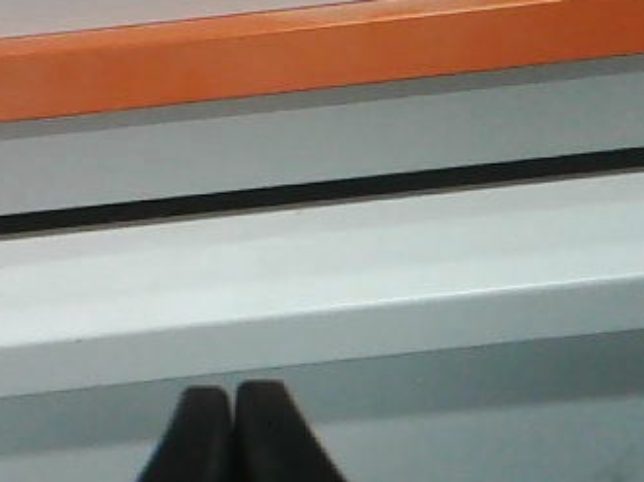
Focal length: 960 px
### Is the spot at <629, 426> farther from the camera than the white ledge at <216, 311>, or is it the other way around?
spot at <629, 426>

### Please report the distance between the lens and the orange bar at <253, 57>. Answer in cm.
29.1

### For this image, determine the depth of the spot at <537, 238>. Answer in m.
0.314

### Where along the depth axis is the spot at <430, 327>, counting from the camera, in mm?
297

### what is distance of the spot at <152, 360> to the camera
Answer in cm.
29.0

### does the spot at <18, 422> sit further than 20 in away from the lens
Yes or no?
no

